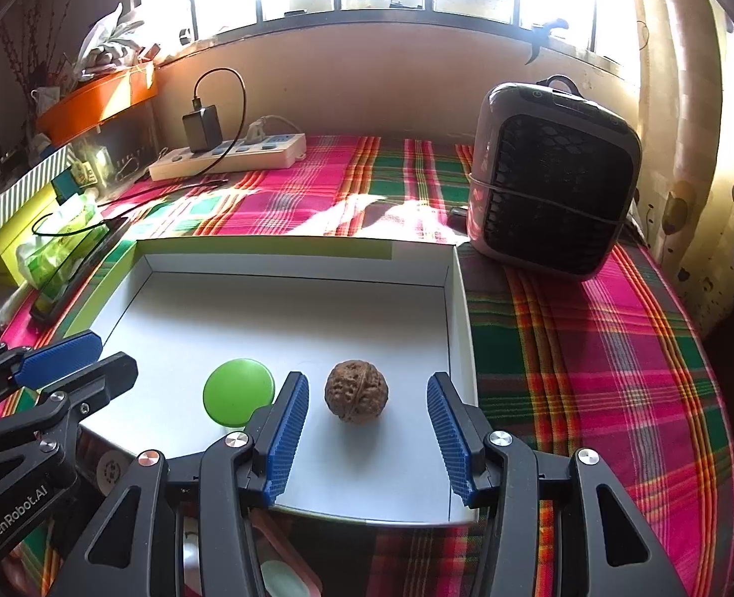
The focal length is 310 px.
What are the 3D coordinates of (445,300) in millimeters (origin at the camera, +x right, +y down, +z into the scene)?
(49, 1, 190)

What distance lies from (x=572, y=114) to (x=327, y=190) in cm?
24.0

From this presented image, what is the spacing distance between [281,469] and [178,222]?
29.3cm

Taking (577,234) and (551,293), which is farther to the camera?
(551,293)

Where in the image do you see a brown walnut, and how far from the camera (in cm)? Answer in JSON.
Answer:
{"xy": [356, 391], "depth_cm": 12.6}

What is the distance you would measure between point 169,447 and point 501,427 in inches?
6.78

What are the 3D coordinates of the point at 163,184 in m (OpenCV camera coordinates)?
(-0.301, -0.170, 0.363)

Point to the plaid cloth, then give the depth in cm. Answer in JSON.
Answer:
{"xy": [593, 341], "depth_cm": 16.7}

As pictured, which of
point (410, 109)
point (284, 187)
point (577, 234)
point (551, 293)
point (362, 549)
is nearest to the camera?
point (362, 549)

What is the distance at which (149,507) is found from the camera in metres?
0.04

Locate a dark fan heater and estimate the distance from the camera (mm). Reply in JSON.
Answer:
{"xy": [552, 182], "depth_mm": 155}

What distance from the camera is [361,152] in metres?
0.39

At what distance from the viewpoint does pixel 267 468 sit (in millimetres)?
69

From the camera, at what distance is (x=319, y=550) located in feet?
0.32

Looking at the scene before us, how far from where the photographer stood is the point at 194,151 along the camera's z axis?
1.207ft

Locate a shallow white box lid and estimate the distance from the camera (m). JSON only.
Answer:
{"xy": [292, 261], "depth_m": 0.196}

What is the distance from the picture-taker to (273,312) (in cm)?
18.6

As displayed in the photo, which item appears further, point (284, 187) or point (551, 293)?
point (284, 187)

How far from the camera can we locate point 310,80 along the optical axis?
0.41 m

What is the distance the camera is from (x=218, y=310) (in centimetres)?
18.8

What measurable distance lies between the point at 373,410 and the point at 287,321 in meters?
0.08
